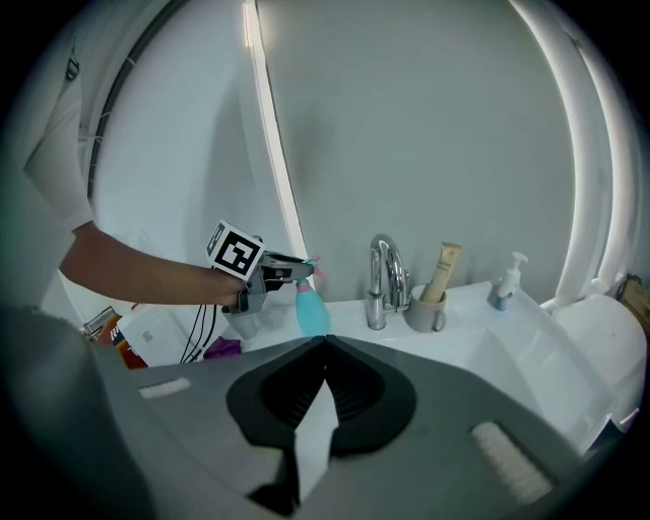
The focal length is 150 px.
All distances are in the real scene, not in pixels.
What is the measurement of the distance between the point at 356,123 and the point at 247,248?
0.492 metres

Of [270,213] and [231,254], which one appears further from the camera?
[270,213]

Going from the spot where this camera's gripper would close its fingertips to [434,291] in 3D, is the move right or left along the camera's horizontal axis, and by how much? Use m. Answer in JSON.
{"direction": "right", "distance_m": 0.248}

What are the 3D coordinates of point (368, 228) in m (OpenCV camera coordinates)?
(0.144, -0.105, 0.503)

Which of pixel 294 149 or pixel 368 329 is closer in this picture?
pixel 368 329

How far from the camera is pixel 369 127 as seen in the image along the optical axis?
0.382 meters

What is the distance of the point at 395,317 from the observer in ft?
1.176

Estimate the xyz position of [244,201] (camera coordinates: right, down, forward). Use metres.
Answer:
(-0.252, -0.179, 0.427)

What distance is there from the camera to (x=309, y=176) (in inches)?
18.51

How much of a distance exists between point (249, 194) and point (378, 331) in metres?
0.521

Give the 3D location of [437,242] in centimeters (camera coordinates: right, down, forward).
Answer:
(39.7, -6.0, 47.5)

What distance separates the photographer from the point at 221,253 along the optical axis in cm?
20.1

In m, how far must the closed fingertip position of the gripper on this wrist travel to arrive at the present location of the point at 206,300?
0.226

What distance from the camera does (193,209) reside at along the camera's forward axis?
465 millimetres

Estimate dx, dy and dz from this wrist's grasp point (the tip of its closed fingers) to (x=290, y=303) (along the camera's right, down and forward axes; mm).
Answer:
(-108, 94, 388)

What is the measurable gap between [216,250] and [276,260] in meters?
0.105

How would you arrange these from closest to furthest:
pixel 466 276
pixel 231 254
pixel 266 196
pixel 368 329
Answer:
1. pixel 231 254
2. pixel 368 329
3. pixel 266 196
4. pixel 466 276

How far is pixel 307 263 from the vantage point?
321 mm

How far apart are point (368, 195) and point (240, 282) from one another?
436mm

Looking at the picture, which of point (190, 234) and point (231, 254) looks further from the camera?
point (190, 234)

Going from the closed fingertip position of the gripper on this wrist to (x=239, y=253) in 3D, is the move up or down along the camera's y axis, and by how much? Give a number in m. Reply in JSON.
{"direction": "up", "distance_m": 0.062}

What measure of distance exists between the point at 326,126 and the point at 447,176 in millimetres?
425

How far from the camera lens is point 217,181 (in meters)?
0.414

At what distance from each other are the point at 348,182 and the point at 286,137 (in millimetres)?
262

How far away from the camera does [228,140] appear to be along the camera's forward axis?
0.362 metres

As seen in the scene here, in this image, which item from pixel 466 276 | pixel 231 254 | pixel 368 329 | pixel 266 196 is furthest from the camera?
pixel 466 276

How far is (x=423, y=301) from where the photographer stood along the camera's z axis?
31.6 cm
